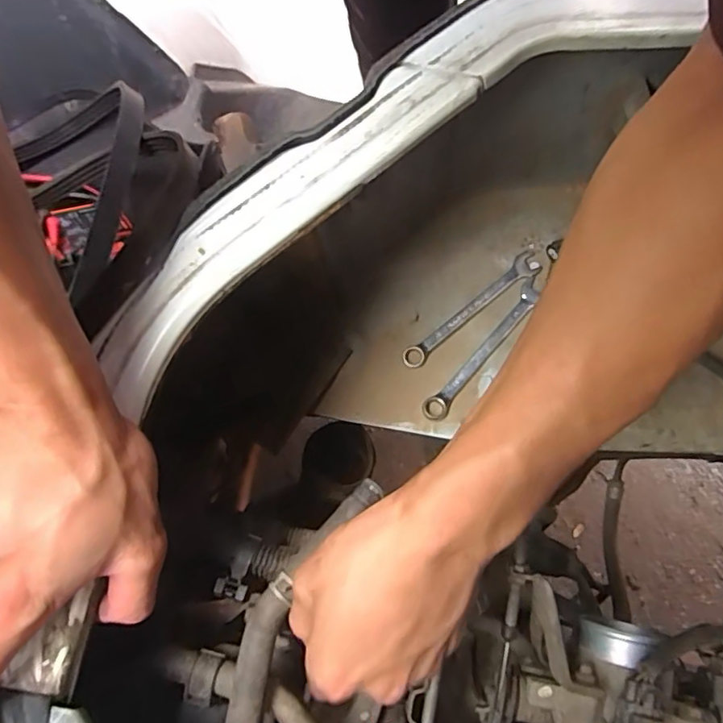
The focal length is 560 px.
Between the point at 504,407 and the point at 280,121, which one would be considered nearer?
the point at 504,407

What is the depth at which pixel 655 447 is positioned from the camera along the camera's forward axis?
1.685 ft

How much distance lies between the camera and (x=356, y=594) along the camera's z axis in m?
0.250

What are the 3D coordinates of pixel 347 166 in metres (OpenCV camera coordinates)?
(-0.007, -0.109, 0.325)

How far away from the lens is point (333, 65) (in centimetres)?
111.9

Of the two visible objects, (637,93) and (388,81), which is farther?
(637,93)

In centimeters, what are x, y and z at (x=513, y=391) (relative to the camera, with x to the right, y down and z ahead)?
(6.5, 1.3, 23.3)

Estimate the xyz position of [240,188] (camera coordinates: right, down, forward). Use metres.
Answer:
(-0.066, -0.095, 0.323)

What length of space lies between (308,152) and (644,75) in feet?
0.944

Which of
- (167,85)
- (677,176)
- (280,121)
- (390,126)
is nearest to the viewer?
(677,176)

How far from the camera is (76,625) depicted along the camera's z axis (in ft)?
0.889

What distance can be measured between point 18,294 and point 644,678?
360 millimetres

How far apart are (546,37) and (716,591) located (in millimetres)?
971

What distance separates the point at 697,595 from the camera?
92.2 centimetres

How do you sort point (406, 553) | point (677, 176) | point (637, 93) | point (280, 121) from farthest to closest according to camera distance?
point (280, 121) → point (637, 93) → point (406, 553) → point (677, 176)

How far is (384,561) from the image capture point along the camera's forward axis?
0.246 metres

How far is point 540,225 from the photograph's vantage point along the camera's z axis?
56.9 centimetres

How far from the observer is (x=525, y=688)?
1.071 ft

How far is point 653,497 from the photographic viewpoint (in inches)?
39.22

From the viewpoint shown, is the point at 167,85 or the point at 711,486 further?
the point at 711,486

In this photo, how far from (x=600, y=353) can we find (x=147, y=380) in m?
0.224

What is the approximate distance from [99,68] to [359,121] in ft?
1.172

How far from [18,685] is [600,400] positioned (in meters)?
0.292
